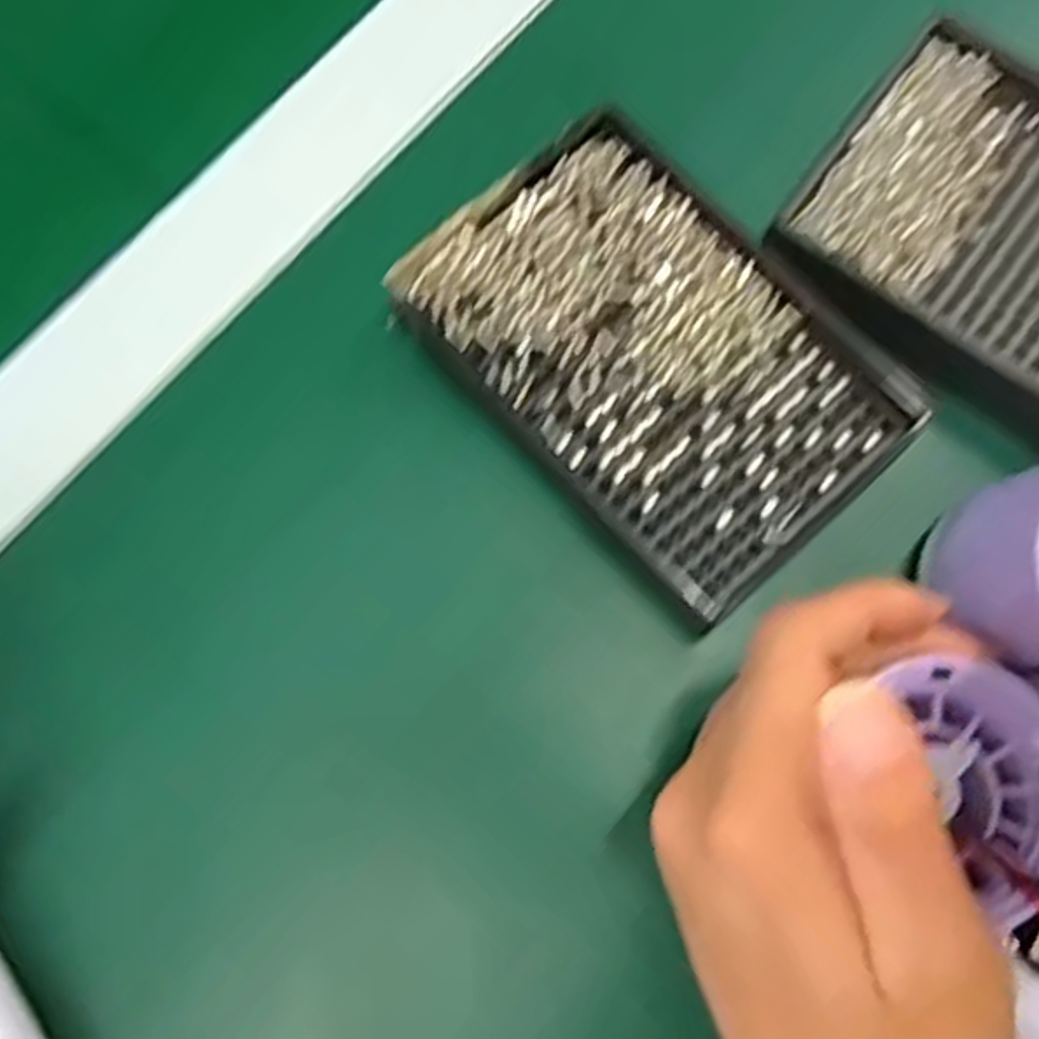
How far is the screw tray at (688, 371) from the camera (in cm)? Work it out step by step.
Endpoints: (492, 185), (820, 526)
Actual size ≈ 13.8 cm
Size in the image = √((820 - 492)² + (526 - 185)²) = 473 px
Focal length ≈ 1120 px
Depth = focal length · actual size / size in the image = 1120 · 13.8 / 473 = 32.7 cm
